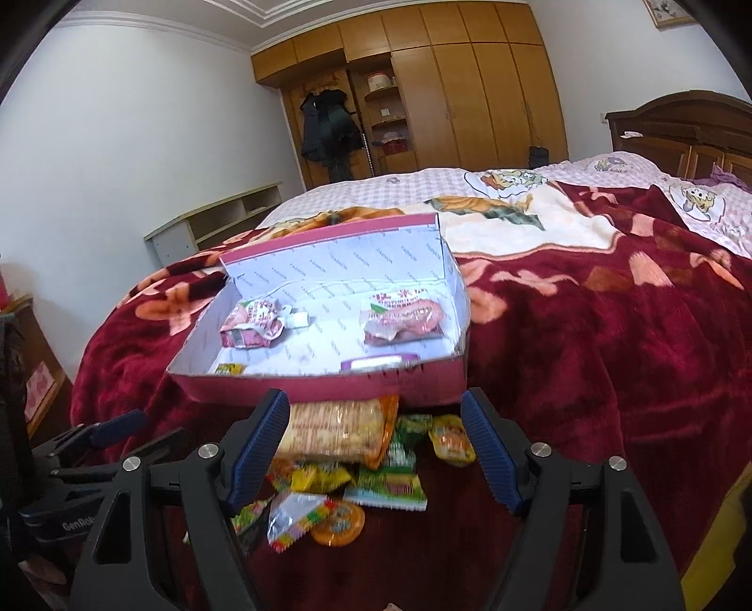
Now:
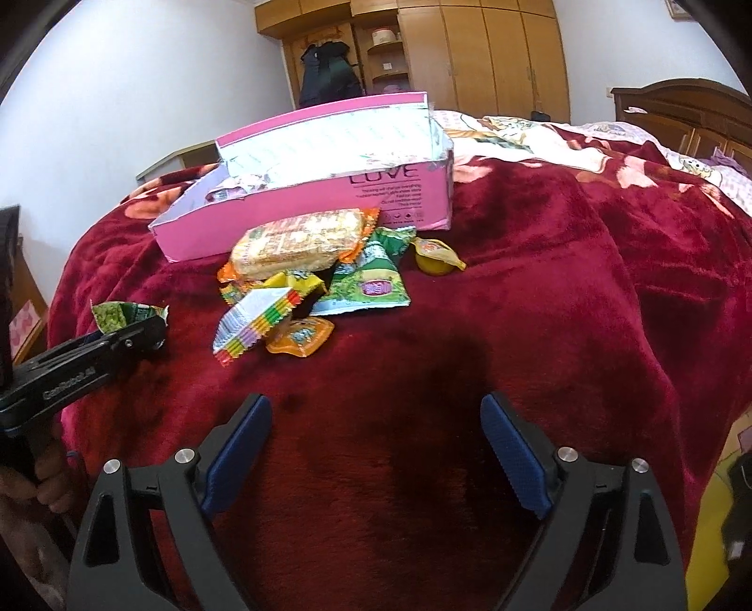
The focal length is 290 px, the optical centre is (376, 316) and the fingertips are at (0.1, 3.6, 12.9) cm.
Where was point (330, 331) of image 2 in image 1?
[362, 523]
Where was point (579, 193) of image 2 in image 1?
[592, 349]
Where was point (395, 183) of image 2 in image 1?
[412, 376]
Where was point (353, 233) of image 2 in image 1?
[375, 436]
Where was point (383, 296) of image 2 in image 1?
[405, 496]
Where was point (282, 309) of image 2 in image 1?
[321, 512]
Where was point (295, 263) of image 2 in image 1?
[325, 458]
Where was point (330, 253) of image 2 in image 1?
[356, 456]
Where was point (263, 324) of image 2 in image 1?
[307, 522]
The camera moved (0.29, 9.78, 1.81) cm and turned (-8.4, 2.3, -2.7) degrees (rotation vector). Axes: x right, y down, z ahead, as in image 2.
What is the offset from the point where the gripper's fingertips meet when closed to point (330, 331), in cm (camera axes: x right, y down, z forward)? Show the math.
Match in image 1: (362, 523)
Lens distortion: too large to triangulate
Estimated depth ≈ 14.5 cm
Right of the camera = (x - centre x) × depth / focal length = (330 - 376) × 14.5 / 290 = -2.3 cm
Down from the camera = (y - centre y) × depth / focal length = (331 - 316) × 14.5 / 290 = 0.8 cm
Offset = (right, down, depth) - fingertips = (-2.3, 0.8, 14.5) - (0.1, 3.6, 12.9) = (-2.4, -2.8, 1.6) cm
Would closing now pinch that exact spot? no
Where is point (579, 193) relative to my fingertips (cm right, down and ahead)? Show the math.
Match in image 1: (592, 349)
Lens distortion: too large to triangulate
Estimated depth ≈ 16.6 cm
Right of the camera ≈ 15.4 cm
Down from the camera ≈ -9.3 cm
Offset = (right, down, depth) - fingertips = (15.4, -9.3, 16.6) - (0.1, 3.6, 12.9) = (15.3, -12.9, 3.7) cm
Would closing now pinch that exact spot? no
